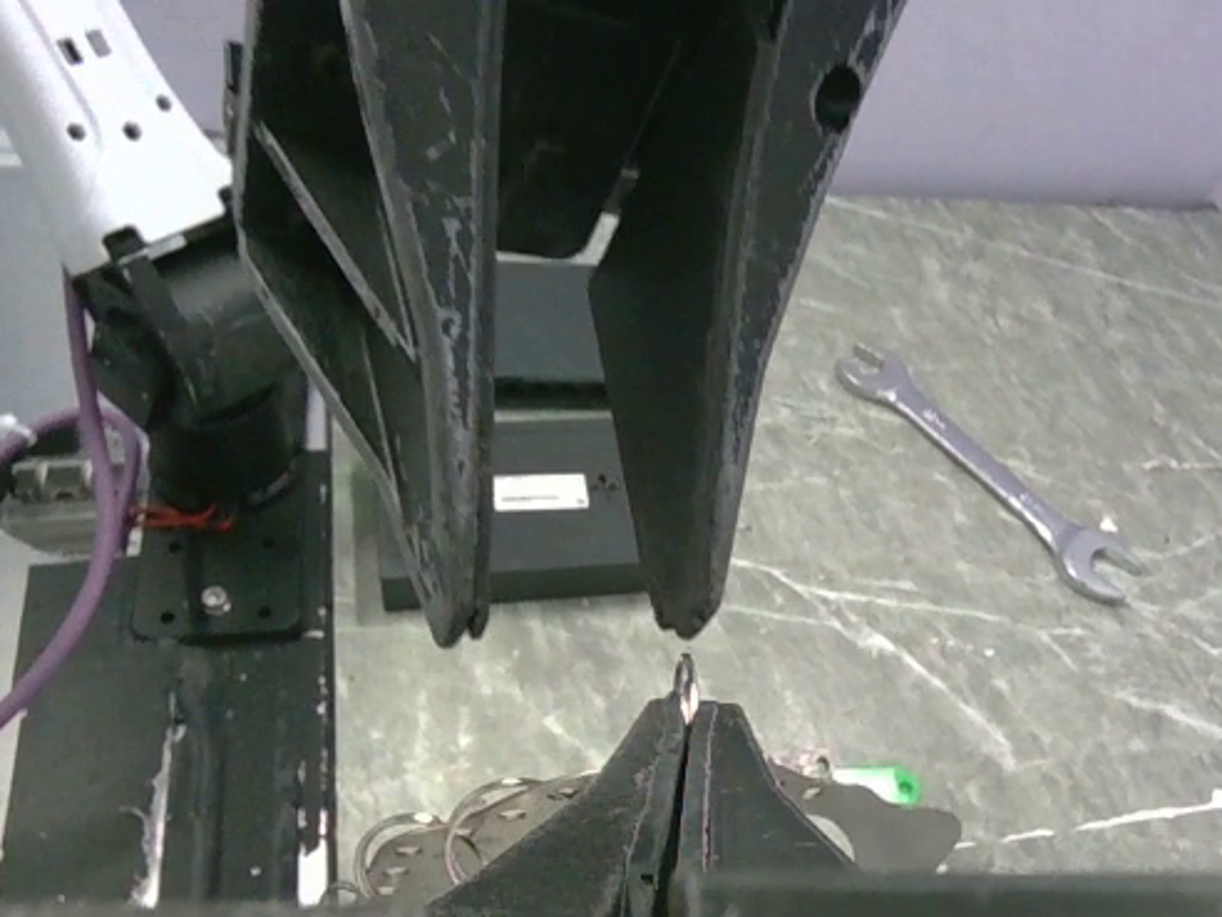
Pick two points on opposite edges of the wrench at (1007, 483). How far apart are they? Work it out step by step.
Physical size ≈ 20.2 cm
Edge pixels: (855, 348), (1096, 563)
Size in the image = √((1096 - 855)² + (563 - 348)²) = 323 px
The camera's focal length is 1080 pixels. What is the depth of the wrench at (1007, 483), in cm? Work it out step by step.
Depth = focal length · physical size / size in the image = 1080 · 20.2 / 323 = 67.5 cm
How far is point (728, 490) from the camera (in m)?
0.160
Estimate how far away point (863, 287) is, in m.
0.731
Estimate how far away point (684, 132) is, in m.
0.163
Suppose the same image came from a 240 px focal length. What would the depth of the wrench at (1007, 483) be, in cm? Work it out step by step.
Depth = focal length · physical size / size in the image = 240 · 20.2 / 323 = 15.0 cm
